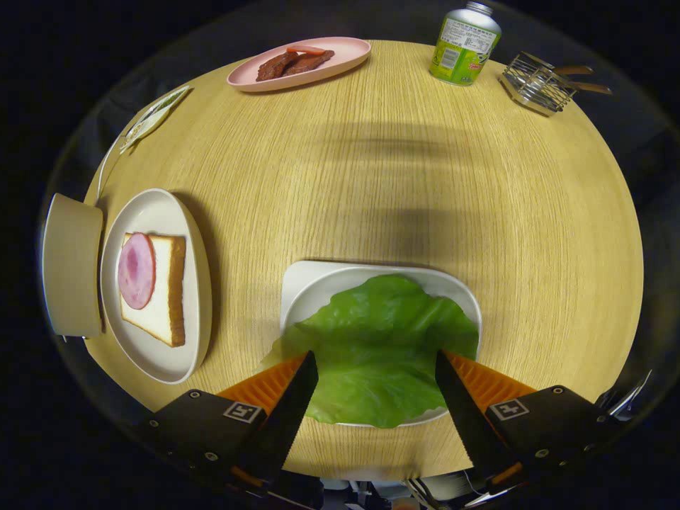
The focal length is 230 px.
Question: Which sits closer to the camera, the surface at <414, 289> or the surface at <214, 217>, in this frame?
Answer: surface at <414, 289>

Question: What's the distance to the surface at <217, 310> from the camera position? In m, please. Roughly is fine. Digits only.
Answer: 0.18

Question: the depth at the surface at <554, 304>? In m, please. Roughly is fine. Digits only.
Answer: 0.13

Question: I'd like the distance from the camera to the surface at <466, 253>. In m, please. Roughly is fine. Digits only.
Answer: 0.16

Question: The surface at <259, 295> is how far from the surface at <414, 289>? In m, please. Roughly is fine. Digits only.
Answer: 0.11

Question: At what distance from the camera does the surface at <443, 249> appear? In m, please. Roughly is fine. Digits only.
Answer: 0.16

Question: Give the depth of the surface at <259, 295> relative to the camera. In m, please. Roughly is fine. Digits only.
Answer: 0.17

